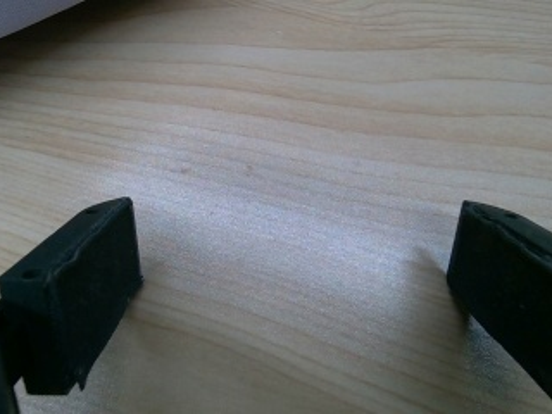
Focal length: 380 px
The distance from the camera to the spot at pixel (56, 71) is 13.0 centimeters.
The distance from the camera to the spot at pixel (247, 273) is 10.0 centimeters.
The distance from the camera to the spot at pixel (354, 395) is 8.8 centimeters.
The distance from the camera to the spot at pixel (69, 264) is 6.2 centimeters.
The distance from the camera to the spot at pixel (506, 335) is 7.4 centimeters.
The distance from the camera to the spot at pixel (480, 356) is 9.3 centimeters.
